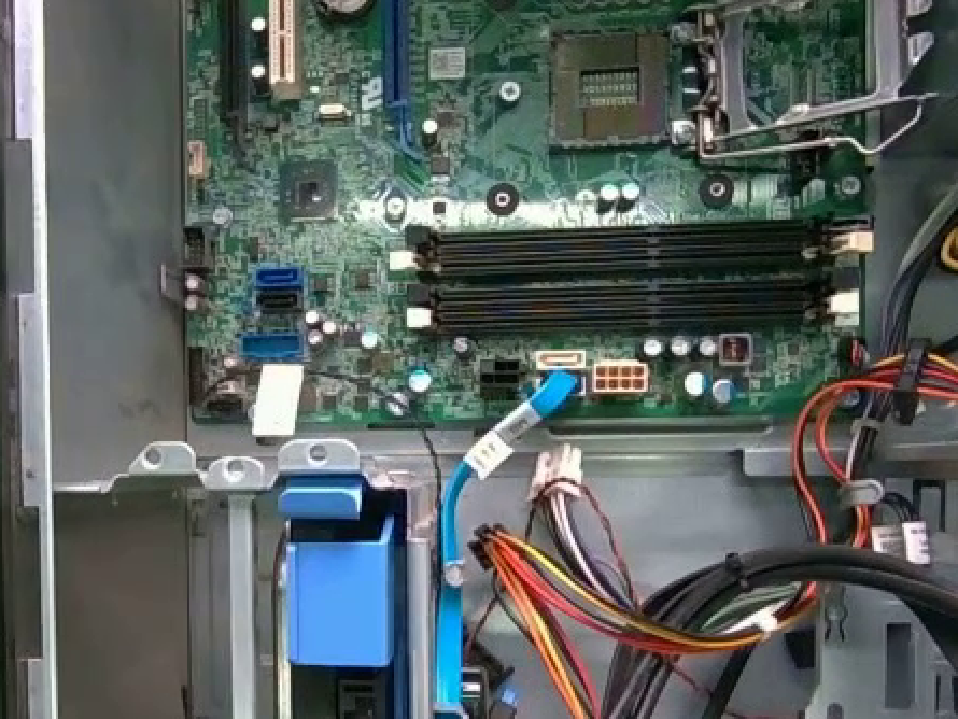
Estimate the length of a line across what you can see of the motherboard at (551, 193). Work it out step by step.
Physical size ≈ 24.3 cm
Edge pixels: (186, 193), (866, 193)
Apparent size = 866 − 186 = 680 px
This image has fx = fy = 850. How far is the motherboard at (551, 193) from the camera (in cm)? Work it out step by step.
Depth = focal length × physical size ÷ apparent size = 850 × 24.3 ÷ 680 = 30.4 cm
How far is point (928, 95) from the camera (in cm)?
26.4
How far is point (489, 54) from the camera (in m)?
0.308
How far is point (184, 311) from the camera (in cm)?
32.9
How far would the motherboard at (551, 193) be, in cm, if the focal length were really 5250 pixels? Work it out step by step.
Depth = focal length × physical size ÷ apparent size = 5250 × 24.3 ÷ 680 = 187.6 cm
